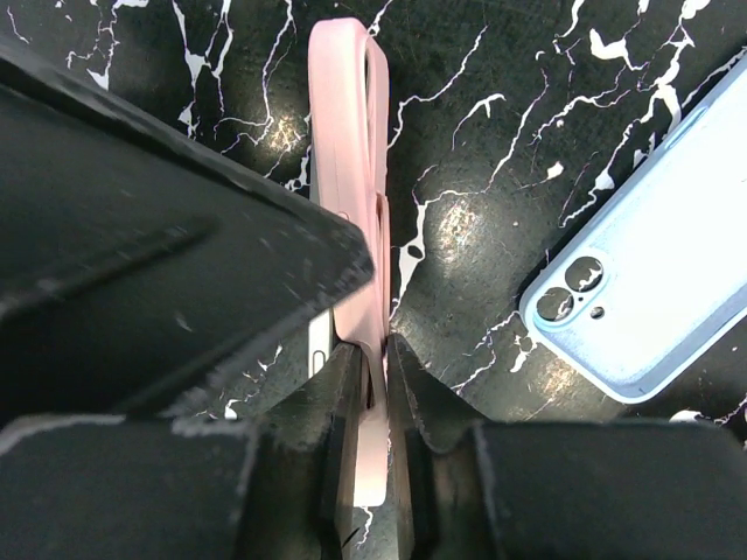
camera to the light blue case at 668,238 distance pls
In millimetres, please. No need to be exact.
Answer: ~189 millimeters
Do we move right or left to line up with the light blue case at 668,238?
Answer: right
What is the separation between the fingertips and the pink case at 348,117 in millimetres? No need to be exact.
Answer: ~71 millimeters
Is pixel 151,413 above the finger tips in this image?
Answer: no
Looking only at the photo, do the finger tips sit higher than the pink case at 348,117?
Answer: no
